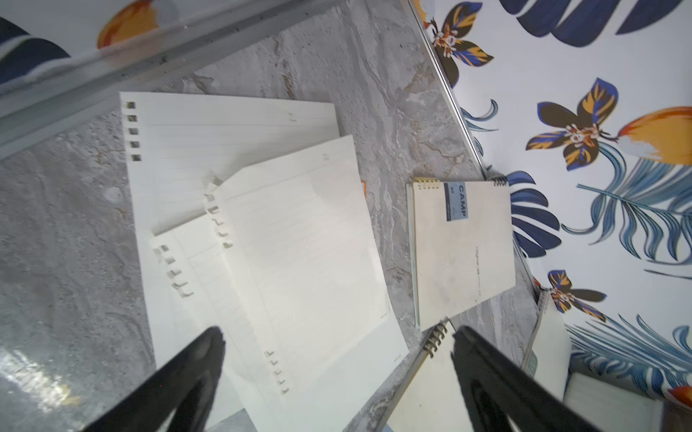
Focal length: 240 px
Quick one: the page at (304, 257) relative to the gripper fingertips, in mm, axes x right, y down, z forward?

-37, -2, 145

